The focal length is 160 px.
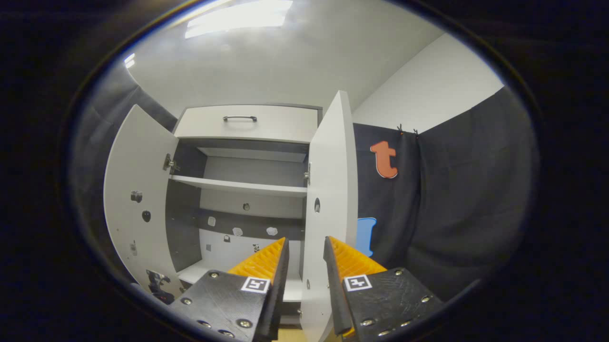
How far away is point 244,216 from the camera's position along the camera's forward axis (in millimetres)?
620

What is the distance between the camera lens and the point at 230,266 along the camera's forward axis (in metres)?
0.53

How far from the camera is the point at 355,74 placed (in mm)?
1532

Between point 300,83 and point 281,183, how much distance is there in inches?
72.07

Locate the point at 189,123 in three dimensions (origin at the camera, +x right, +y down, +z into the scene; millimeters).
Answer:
(-394, -197, 382)

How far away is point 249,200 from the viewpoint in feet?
2.12

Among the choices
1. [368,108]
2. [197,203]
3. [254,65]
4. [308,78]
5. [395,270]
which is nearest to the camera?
[395,270]

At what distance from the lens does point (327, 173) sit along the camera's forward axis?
23.9 cm

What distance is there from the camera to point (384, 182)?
82.2 cm

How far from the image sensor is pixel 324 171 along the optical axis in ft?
0.85

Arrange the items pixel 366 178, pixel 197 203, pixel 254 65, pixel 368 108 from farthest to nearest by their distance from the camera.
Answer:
pixel 368 108
pixel 254 65
pixel 366 178
pixel 197 203

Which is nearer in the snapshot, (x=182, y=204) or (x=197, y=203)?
(x=182, y=204)

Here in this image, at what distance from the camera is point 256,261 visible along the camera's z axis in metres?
0.09

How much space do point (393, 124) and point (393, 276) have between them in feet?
5.63

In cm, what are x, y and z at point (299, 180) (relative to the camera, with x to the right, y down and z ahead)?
(-2.2, 2.8, 68.0)

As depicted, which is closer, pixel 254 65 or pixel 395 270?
pixel 395 270

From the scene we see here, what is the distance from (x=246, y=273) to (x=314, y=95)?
2412mm

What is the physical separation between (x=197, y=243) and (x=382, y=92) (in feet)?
8.28

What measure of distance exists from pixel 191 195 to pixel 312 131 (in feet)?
1.88

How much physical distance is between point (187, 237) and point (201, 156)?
415 mm

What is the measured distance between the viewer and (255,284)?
0.06 meters

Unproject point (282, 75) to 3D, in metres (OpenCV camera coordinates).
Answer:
(-0.292, -1.468, 1.575)

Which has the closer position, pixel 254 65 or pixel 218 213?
pixel 218 213
